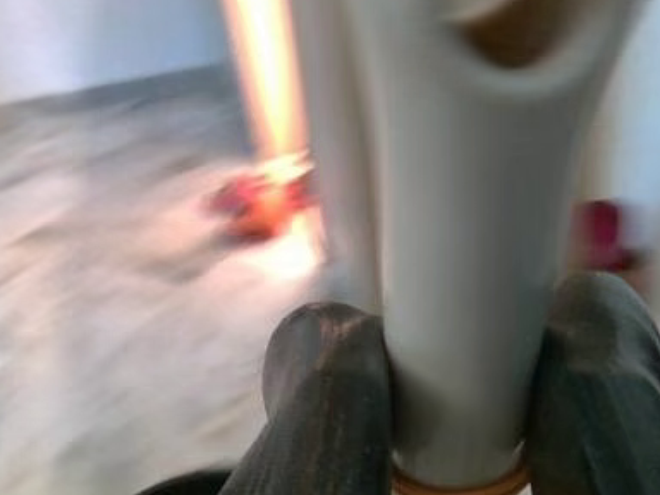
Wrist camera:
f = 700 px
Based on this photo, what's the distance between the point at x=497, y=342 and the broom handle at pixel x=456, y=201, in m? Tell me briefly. Estimated: 0.02 m.
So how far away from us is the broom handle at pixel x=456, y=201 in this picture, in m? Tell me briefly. Depth: 0.07 m.
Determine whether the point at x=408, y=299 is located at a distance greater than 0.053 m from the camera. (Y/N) Y
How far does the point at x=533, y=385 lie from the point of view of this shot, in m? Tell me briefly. Roughly 0.09 m from the viewpoint.
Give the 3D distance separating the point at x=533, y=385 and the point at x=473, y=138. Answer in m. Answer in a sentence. It comes to 0.04 m.
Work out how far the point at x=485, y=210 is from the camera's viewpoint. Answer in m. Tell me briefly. 0.07 m, roughly.
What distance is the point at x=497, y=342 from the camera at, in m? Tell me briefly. Close to 0.08 m.
